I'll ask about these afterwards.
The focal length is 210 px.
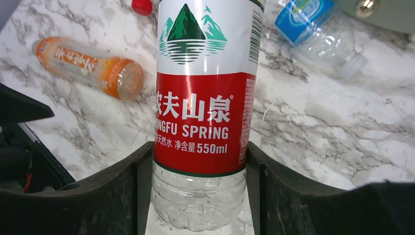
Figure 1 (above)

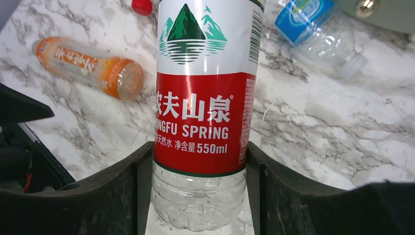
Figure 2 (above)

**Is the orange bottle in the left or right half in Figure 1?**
left

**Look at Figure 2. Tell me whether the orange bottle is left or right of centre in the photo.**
left

